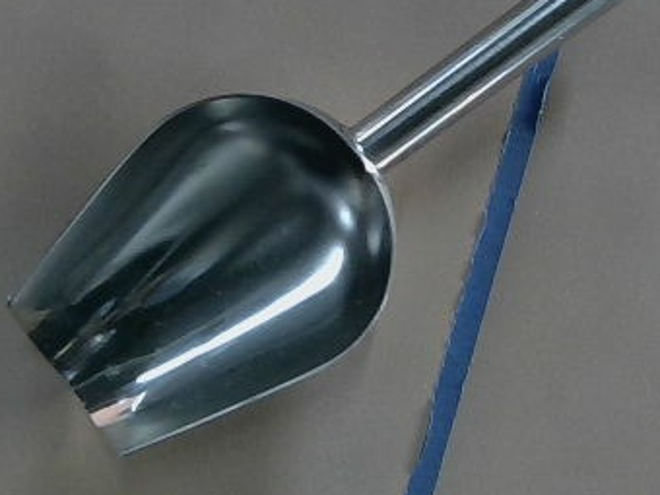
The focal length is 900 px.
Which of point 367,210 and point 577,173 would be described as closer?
point 367,210

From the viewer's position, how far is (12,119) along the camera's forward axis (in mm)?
338

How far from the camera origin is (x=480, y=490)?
1.111ft

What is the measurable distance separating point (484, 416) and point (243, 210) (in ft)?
0.387

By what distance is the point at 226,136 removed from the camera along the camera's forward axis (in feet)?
0.973

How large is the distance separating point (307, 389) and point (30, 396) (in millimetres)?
105

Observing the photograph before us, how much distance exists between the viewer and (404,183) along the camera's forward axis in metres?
0.328

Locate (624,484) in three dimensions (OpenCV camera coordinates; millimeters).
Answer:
(108, 87, 334)

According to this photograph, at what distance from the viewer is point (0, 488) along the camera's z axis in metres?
0.354

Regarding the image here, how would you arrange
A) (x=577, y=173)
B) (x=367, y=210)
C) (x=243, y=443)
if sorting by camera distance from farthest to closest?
(x=243, y=443), (x=577, y=173), (x=367, y=210)

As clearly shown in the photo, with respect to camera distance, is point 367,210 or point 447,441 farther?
point 447,441

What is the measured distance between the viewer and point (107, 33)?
331 millimetres

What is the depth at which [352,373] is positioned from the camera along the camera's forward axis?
0.338 m

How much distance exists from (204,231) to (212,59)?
2.64 inches

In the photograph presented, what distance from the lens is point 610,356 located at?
32.9 cm

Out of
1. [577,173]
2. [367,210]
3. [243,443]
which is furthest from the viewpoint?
[243,443]

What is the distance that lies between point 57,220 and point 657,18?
23.3 cm

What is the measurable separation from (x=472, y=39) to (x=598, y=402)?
14.5 centimetres

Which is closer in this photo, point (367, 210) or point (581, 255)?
point (367, 210)

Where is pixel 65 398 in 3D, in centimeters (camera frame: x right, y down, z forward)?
(-9.9, 5.7, 34.8)

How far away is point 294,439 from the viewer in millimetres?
342

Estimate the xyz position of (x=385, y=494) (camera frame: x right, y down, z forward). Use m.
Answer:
(0.021, 0.091, 0.342)

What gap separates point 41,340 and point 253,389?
0.081 metres
